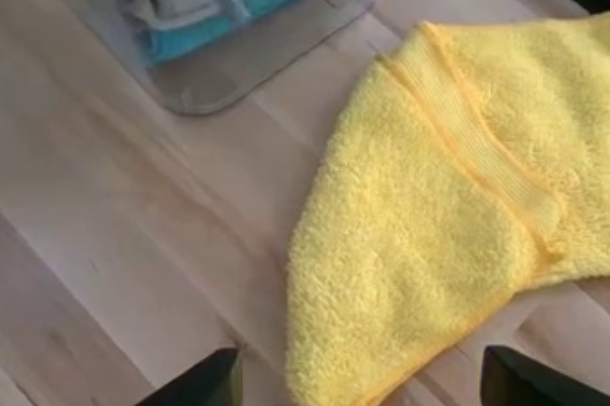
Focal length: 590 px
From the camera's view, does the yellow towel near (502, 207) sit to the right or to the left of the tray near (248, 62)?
right

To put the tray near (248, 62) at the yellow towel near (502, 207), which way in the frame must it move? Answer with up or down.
down

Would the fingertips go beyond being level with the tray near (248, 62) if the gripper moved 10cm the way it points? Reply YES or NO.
NO

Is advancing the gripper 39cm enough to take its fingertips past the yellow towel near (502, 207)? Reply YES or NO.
YES

